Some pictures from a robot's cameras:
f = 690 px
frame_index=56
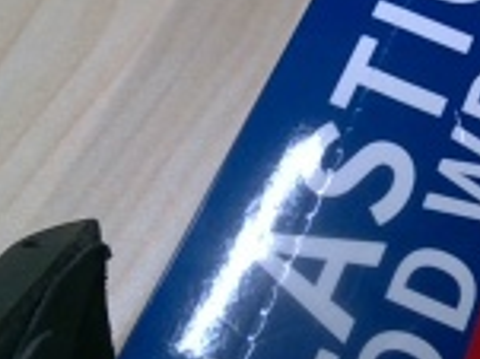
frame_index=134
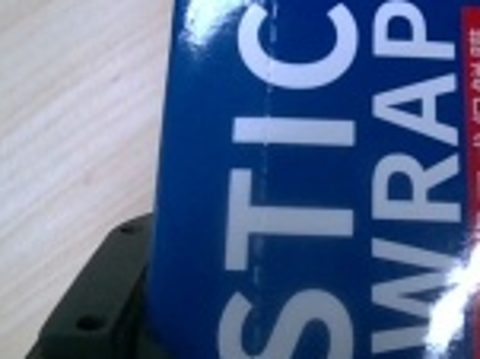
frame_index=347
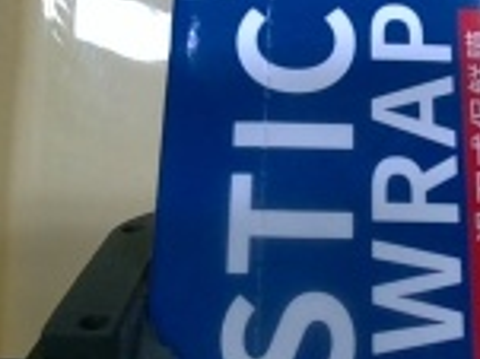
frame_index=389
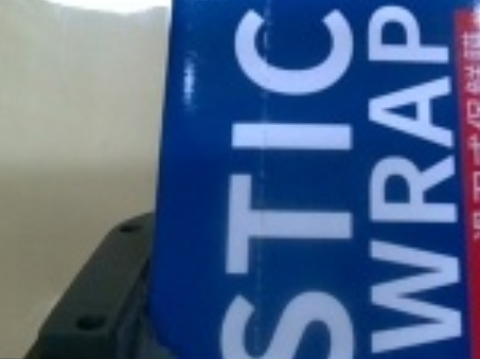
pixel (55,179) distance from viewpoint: 24.6 cm.
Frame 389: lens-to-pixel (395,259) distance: 8.3 cm.
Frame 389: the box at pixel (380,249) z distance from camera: 8.3 cm.
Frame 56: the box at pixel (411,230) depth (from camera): 7.5 cm.
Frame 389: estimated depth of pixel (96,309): 7.8 cm.
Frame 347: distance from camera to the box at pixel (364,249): 8.3 cm.
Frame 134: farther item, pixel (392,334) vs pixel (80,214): Pixel (80,214).
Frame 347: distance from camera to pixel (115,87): 29.0 cm.
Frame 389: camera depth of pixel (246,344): 8.1 cm.
